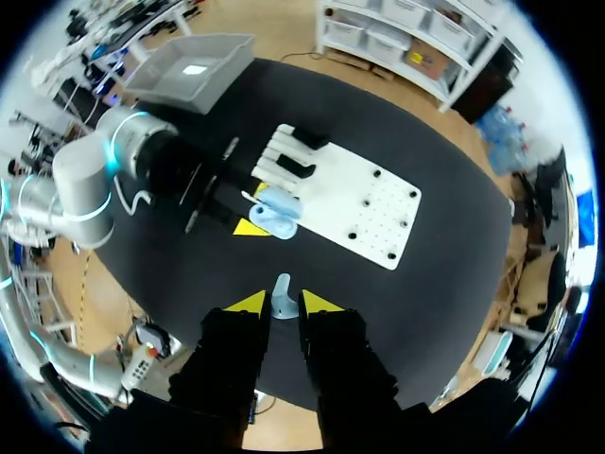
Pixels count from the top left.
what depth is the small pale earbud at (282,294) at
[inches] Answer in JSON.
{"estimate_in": 4.0}
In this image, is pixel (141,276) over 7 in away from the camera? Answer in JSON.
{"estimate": true}
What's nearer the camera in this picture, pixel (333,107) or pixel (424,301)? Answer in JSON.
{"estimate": "pixel (424,301)"}
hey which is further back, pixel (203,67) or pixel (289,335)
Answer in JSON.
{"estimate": "pixel (203,67)"}
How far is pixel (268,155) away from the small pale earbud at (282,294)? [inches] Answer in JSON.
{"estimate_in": 11.3}
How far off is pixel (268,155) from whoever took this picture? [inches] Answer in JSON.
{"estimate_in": 13.4}
